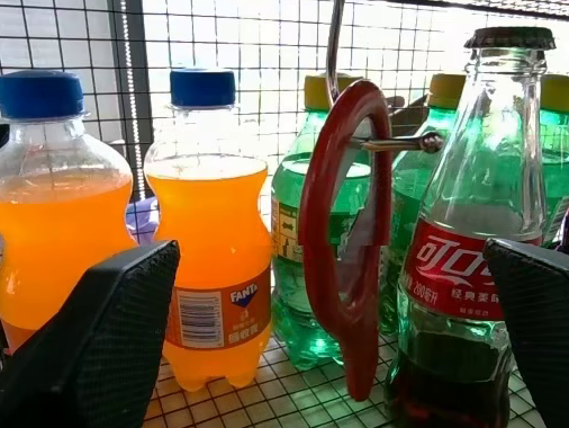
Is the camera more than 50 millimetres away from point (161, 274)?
yes
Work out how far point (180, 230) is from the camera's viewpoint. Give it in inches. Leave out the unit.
8.1
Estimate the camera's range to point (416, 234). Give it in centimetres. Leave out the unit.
19.3
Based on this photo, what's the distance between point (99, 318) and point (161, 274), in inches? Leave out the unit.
1.0
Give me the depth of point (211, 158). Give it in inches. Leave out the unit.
8.2
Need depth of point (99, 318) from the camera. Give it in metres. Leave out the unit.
0.062
